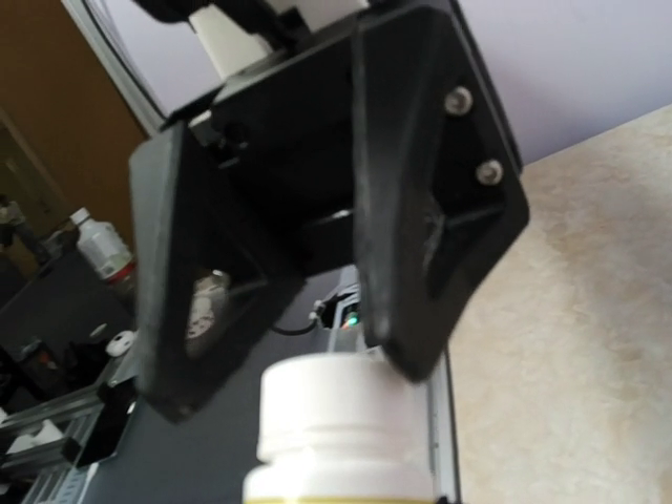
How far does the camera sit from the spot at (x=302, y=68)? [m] 0.132 m
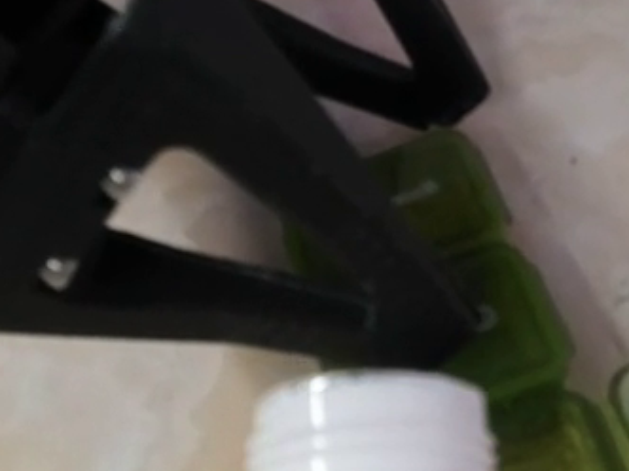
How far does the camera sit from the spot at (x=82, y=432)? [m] 0.197 m
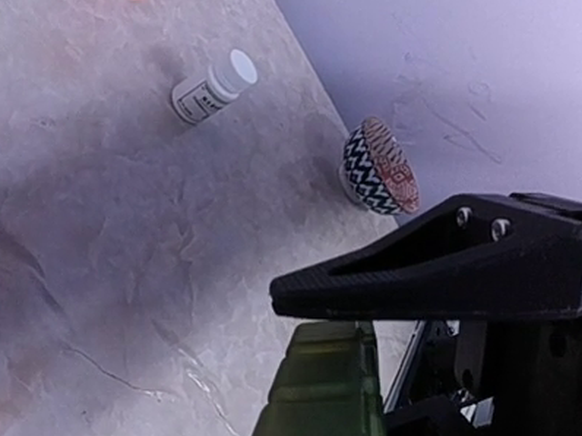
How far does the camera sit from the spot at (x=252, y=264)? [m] 0.370 m
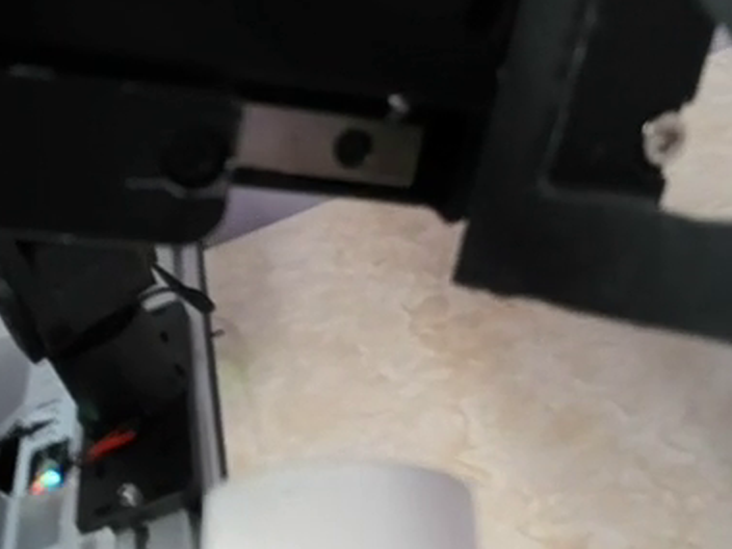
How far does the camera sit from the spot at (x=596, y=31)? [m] 0.102 m
